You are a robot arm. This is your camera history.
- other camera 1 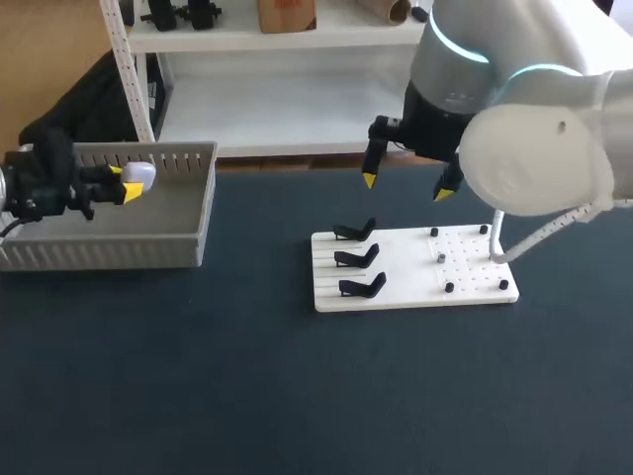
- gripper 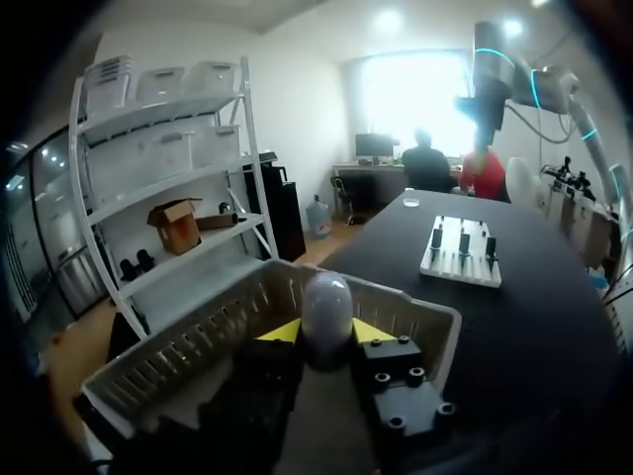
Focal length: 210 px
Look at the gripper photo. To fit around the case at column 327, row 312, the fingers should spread 25 mm.
